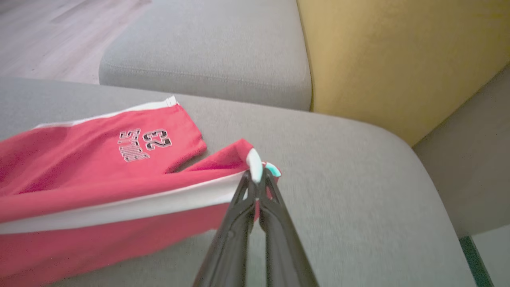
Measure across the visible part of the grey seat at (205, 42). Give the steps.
Physical size ≈ 53.3 cm
Edge pixels: (123, 32), (306, 56)
Size in the image = √((306 − 123)² + (56 − 32)²) = 185 px
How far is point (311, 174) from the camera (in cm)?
29.5
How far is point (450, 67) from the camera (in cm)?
34.1
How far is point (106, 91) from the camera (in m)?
0.365
